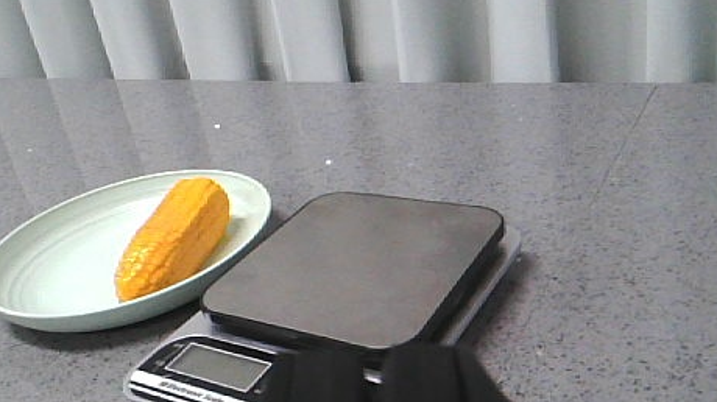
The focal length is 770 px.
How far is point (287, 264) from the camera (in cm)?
44.3
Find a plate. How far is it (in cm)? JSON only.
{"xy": [45, 278], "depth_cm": 54.6}
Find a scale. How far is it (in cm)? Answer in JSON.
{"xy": [368, 275], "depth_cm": 41.7}
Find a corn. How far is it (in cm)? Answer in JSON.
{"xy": [170, 246], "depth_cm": 49.1}
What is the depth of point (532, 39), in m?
0.759
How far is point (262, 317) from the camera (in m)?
0.398
